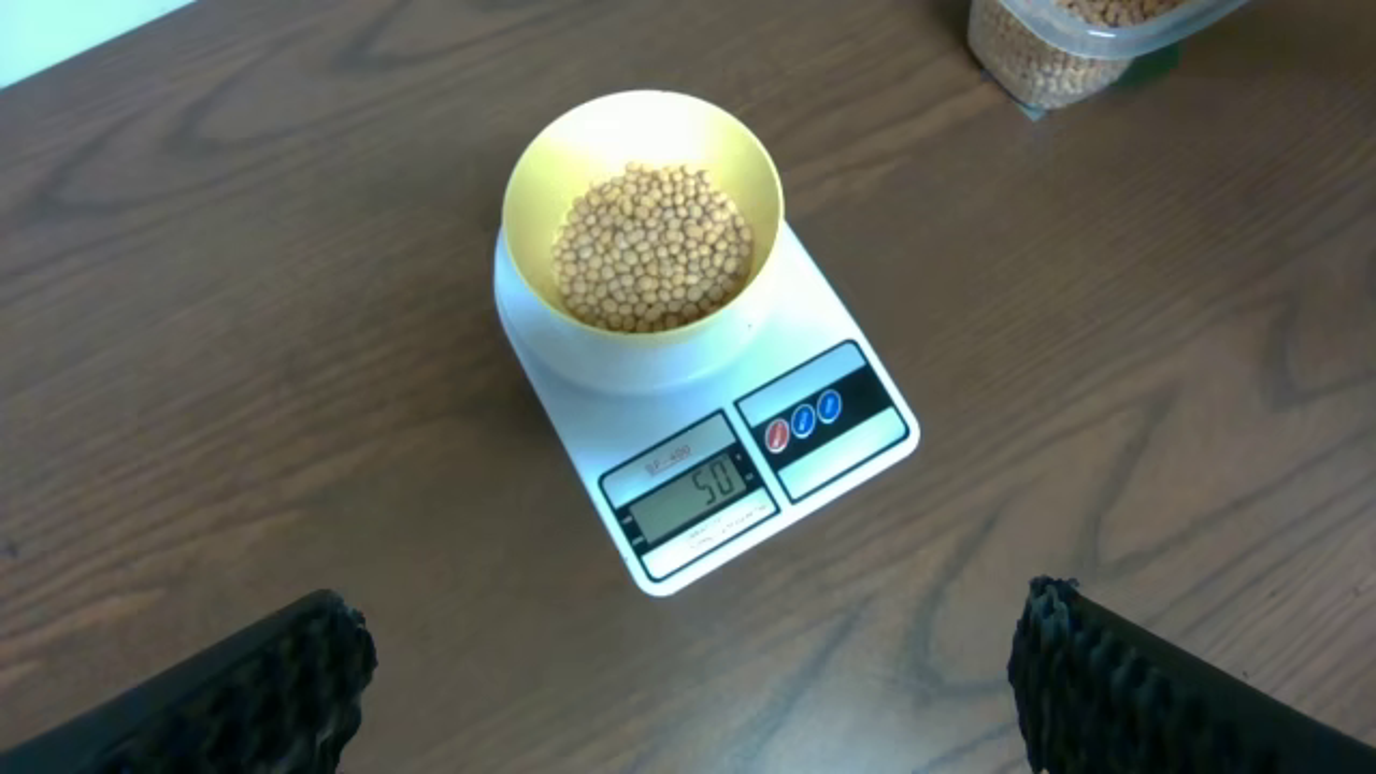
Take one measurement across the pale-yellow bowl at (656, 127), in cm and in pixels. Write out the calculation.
Real size ≈ 11.8 cm
Opposite edges: (511, 174), (770, 253)
Apparent size = √((770 − 511)² + (253 − 174)²) = 271 px
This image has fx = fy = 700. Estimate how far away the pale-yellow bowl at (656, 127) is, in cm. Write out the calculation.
Distance = focal length × real size ÷ apparent size = 700 × 11.8 ÷ 271 = 30.5 cm
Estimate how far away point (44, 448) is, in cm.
35.9
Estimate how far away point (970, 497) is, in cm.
33.6
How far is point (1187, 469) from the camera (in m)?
0.336
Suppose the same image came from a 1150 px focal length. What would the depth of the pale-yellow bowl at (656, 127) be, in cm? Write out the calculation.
Distance = focal length × real size ÷ apparent size = 1150 × 11.8 ÷ 271 = 50.1 cm
